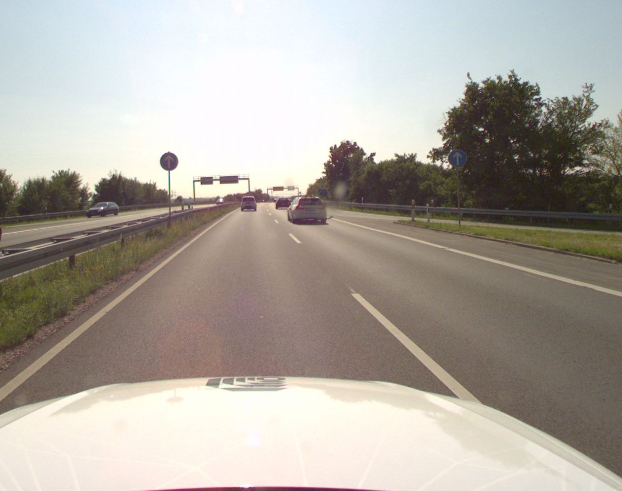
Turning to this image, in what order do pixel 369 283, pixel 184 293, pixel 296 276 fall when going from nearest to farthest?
1. pixel 184 293
2. pixel 369 283
3. pixel 296 276

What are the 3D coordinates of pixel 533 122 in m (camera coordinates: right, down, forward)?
(13.62, -7.71, 32.24)

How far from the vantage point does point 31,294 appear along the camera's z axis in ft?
20.3

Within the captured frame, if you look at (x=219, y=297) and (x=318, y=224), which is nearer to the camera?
(x=219, y=297)

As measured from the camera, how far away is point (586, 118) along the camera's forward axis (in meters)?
32.1

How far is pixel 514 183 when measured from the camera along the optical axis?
33231 mm

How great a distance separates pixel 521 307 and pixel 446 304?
0.91 metres

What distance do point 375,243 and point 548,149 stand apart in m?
20.2

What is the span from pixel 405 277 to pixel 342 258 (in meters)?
2.77

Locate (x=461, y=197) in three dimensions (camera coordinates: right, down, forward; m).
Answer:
(11.05, -3.75, 38.77)

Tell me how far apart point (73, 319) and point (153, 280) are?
2828 millimetres

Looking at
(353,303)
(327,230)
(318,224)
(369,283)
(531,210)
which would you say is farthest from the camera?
(531,210)

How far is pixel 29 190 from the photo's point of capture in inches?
1915

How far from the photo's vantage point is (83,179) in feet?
184

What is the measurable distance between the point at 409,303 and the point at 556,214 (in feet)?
82.9

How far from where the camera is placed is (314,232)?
65.0 ft

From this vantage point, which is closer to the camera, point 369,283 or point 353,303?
point 353,303

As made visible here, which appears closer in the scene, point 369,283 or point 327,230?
point 369,283

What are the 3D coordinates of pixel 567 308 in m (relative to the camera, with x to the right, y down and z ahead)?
(3.20, 0.75, 6.91)

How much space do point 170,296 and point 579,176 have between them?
1210 inches

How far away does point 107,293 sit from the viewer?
7.56m

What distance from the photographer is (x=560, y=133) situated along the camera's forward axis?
31.4 meters

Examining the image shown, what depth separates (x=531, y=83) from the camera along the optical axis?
3499 centimetres
